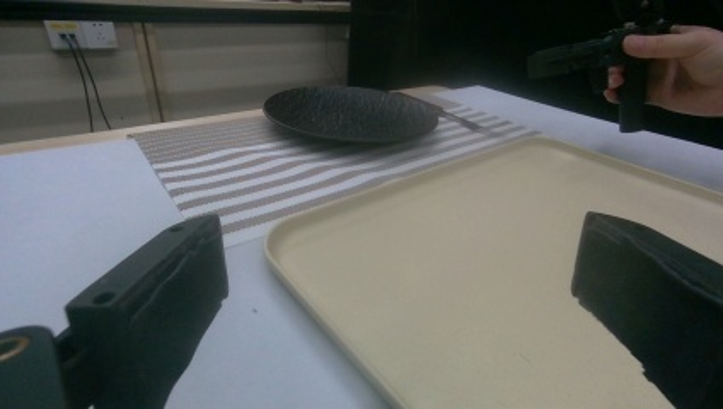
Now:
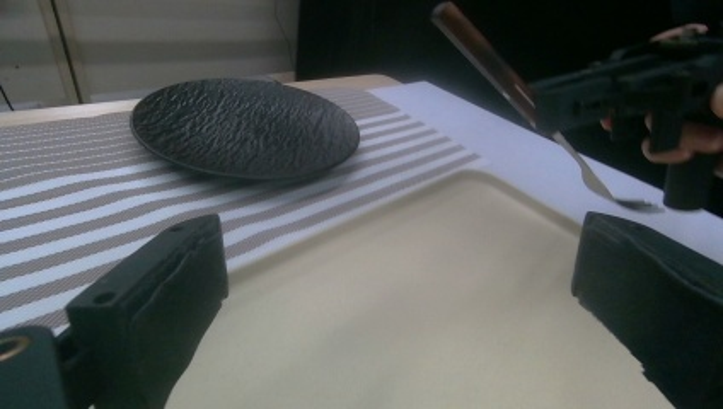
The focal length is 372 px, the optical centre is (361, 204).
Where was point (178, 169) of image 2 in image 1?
[303, 144]
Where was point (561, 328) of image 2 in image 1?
hidden
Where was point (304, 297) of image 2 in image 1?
[423, 210]
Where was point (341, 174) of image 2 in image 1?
[427, 145]
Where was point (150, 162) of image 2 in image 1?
[282, 141]
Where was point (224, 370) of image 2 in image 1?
[379, 246]
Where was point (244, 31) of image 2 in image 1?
[300, 73]
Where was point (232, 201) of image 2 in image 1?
[348, 162]
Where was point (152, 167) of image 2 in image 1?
[284, 144]
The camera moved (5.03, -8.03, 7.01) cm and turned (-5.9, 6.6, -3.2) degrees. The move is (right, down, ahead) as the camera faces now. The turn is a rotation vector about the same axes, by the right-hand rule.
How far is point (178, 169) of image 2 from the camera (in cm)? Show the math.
Same point in image 1: (303, 144)
Lens distortion: small
Corrected for the turn = (303, 144) rotated by (5.9, -6.6, 3.2) degrees = (261, 97)
Shift in x = 261 − 178 = 83 px
Pixels from centre = 261 − 361 = -100 px
Depth = (focal length × move right − pixels from centre × move ahead) / shift = (372 × 5.03 − (-100) × 7.01) / 83 = (1871.16 − (-701)) / 83 = 2572.16 / 83 = 31.0 cm
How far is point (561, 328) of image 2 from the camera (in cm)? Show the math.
Same point in image 1: hidden, so can't triangulate
Depth ≈ 24.4 cm
